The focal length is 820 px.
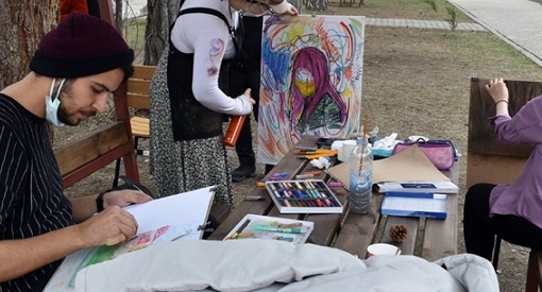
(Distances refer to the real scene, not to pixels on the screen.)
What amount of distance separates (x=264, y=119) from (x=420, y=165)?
8.51 ft

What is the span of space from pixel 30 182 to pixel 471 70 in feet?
36.9

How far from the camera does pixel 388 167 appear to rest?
12.7 feet

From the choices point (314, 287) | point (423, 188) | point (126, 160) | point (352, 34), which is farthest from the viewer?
point (352, 34)

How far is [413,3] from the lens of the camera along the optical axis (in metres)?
29.7

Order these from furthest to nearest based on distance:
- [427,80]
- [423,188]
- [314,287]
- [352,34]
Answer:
1. [427,80]
2. [352,34]
3. [423,188]
4. [314,287]

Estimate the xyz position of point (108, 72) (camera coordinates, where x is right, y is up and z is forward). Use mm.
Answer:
(-452, 205, 2288)

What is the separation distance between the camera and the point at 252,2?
4.13 meters

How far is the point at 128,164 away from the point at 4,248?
93.8 inches

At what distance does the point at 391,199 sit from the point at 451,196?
262mm

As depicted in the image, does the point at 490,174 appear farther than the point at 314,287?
Yes

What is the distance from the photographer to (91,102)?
7.58 ft

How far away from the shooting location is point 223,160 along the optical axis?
4450 mm

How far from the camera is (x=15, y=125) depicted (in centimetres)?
224

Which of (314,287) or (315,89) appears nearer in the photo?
(314,287)

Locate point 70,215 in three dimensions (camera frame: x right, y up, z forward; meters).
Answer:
(-0.64, -0.22, 2.63)

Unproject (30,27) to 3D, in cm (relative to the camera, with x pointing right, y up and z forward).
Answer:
(-133, 66, 456)

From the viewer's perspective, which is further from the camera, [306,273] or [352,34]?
[352,34]

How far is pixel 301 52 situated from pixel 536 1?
29.0m

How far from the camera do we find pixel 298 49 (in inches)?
243

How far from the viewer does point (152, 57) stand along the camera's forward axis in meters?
9.08

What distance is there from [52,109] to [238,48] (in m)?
3.21

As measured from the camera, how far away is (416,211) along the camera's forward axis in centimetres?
337
